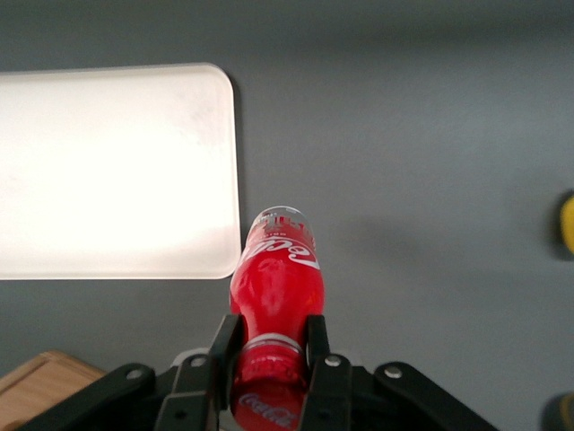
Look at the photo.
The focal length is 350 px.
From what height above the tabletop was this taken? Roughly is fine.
Around 441 millimetres
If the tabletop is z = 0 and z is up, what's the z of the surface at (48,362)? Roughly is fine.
Around 17 millimetres
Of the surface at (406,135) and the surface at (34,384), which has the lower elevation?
The surface at (406,135)
